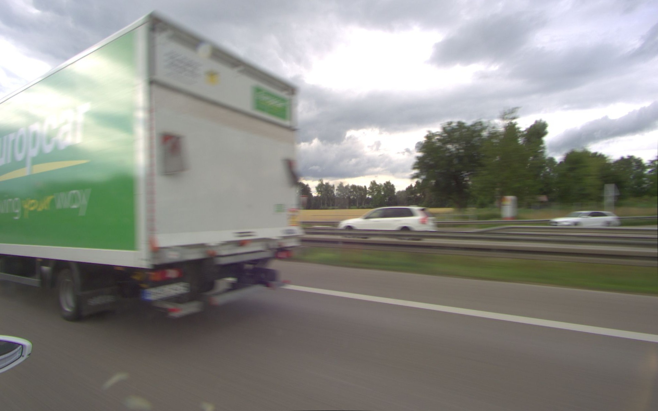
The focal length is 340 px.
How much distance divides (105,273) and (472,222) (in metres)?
28.6

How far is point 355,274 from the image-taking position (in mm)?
8221

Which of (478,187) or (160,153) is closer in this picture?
(160,153)

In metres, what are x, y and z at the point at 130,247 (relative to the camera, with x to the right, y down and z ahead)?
(-2.11, 0.36, 3.56)

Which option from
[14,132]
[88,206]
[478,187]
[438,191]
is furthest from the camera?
[438,191]

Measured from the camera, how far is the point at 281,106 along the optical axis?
145 inches

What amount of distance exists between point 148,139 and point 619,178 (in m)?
55.1

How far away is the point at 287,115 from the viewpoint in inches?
150

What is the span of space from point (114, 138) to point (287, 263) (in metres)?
2.36

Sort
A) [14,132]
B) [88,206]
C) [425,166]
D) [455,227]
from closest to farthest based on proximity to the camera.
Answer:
1. [88,206]
2. [14,132]
3. [455,227]
4. [425,166]

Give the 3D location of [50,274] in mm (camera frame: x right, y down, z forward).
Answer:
(-4986, 1082, 6024)

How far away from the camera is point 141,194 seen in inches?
136

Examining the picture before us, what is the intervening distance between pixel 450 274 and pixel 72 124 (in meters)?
7.68

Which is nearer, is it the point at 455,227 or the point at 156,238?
the point at 156,238

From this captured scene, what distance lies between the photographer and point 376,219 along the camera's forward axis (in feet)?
54.2

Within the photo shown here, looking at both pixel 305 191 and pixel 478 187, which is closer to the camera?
pixel 305 191

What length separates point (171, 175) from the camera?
3201 mm

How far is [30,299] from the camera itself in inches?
233

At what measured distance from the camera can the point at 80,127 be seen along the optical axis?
417 cm

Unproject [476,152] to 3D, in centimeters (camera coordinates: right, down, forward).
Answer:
(2200, -850, 5018)

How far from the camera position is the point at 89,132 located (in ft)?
13.4

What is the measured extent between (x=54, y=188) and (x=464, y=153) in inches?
2001

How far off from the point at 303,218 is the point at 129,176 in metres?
1.94
